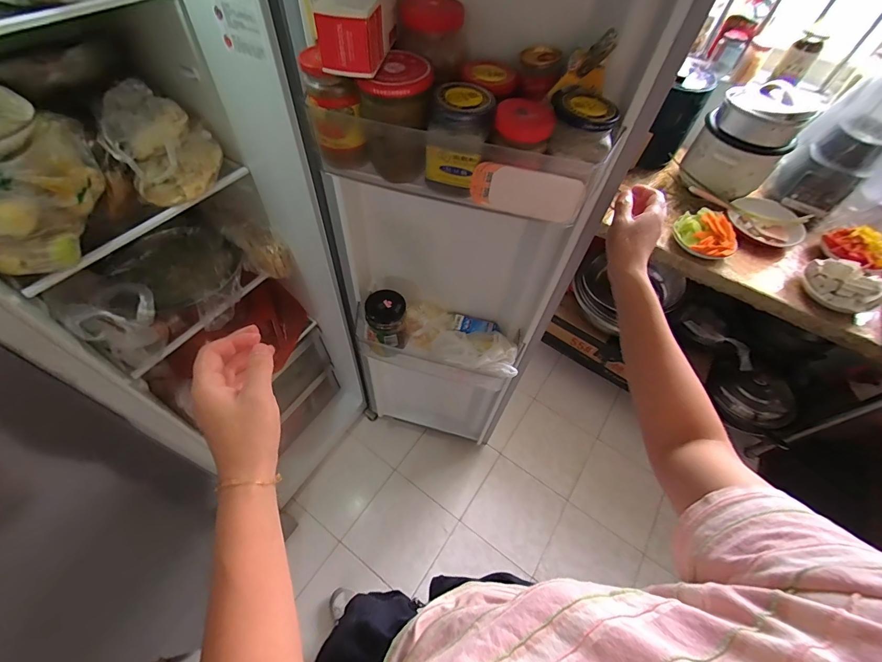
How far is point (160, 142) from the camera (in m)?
0.586
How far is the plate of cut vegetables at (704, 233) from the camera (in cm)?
106.4
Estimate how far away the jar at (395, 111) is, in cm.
44.4
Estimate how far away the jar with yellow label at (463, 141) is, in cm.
43.9
